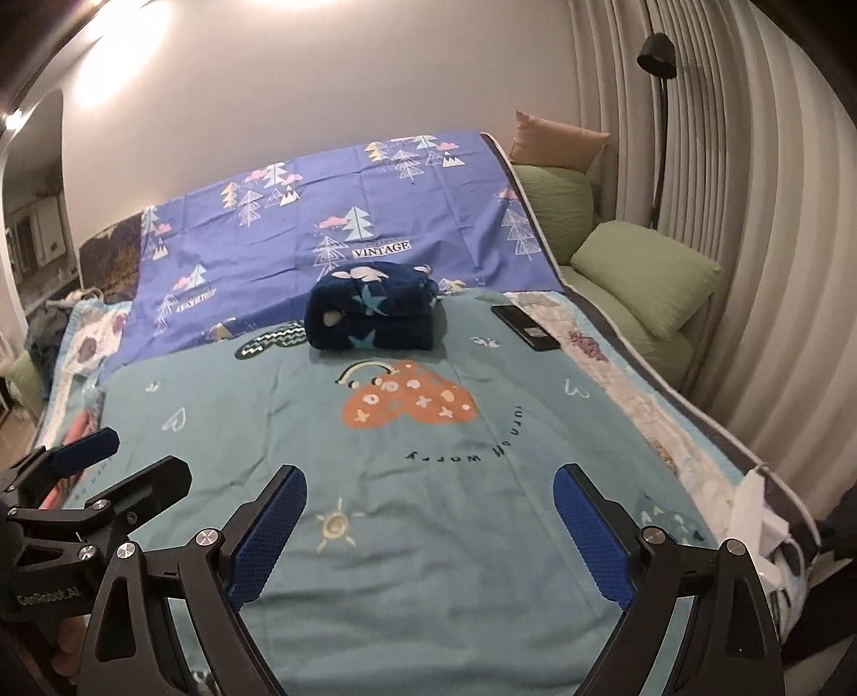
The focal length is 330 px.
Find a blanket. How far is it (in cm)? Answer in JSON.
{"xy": [373, 305], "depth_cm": 45.9}
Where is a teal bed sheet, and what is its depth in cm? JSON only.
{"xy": [429, 569], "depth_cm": 22.4}
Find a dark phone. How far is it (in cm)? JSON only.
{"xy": [513, 315], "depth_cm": 64.8}
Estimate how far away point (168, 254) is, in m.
0.90
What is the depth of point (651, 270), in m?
0.75
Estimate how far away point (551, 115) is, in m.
1.07
